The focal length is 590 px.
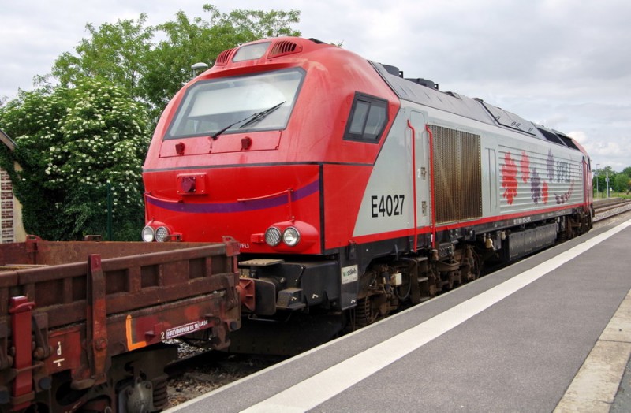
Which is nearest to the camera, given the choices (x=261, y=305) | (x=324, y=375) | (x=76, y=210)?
(x=324, y=375)

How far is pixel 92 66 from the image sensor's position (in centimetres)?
3055

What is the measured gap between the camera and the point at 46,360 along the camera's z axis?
3.54m

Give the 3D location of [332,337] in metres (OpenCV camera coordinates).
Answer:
(0.21, 1.61, 7.21)

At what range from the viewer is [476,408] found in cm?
407

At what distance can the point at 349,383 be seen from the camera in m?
4.58

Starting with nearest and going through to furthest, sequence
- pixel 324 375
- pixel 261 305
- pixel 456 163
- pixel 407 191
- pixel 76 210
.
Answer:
pixel 324 375, pixel 261 305, pixel 407 191, pixel 456 163, pixel 76 210

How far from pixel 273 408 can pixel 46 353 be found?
1527 mm

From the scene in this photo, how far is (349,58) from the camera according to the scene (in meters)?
6.90

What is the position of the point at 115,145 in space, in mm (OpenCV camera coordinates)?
(-5211, -1593, 15281)

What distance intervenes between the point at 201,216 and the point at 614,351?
4.39m

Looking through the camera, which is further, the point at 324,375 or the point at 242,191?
the point at 242,191

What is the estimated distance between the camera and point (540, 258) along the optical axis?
40.3 feet

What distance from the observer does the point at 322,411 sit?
4.04 meters

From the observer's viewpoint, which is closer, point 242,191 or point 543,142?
point 242,191

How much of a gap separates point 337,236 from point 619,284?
5253mm

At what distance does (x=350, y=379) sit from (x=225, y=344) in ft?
3.67

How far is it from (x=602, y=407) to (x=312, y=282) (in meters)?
2.84

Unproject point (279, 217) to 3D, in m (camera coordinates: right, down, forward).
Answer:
(-0.37, 0.12, 6.11)

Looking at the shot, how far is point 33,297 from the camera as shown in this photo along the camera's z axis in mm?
3498

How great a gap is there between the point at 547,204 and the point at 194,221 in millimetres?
11846

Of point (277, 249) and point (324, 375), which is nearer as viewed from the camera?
point (324, 375)

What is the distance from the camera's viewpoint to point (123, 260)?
4.04 m
